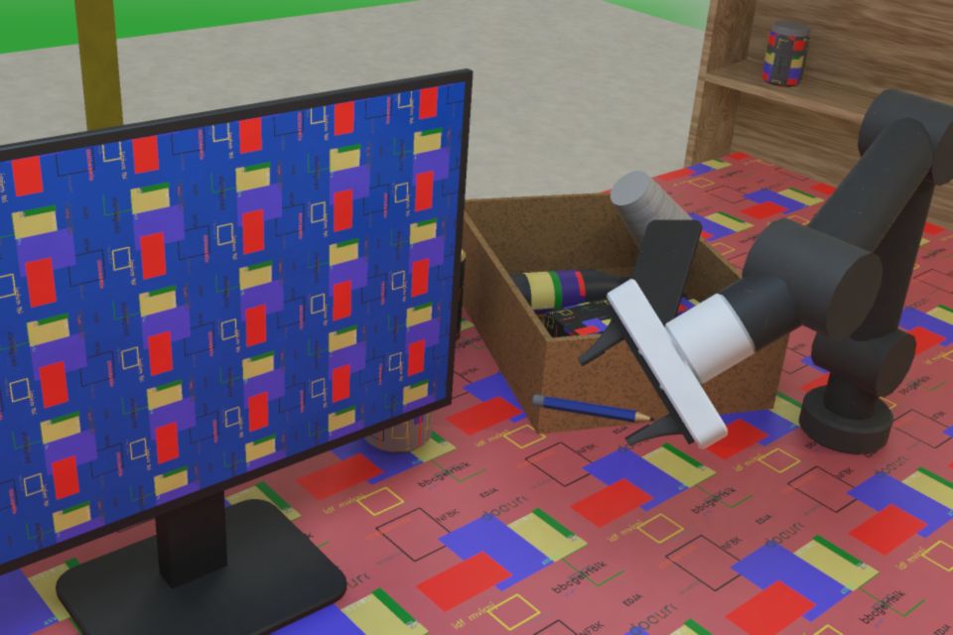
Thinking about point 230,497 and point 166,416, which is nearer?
point 166,416

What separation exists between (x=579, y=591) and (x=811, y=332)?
0.650 meters

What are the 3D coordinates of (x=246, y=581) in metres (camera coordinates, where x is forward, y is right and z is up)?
(1.038, -0.208, -0.239)

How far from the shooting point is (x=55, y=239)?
805 mm

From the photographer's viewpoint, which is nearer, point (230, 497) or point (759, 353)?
point (230, 497)

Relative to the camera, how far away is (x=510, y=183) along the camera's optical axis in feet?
14.125

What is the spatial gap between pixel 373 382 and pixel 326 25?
5.399 meters

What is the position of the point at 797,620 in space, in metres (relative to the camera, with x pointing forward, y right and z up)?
(1.055, 0.295, -0.278)

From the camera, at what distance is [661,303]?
1.368 metres

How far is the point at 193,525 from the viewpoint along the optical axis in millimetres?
1008

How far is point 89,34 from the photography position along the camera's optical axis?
144.58 inches

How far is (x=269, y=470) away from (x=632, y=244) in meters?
0.813

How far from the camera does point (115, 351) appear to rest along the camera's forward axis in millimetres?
874

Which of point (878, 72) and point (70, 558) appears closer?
point (70, 558)

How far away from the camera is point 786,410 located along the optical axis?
137.8cm

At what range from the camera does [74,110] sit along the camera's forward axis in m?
4.700

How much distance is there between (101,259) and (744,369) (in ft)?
2.548
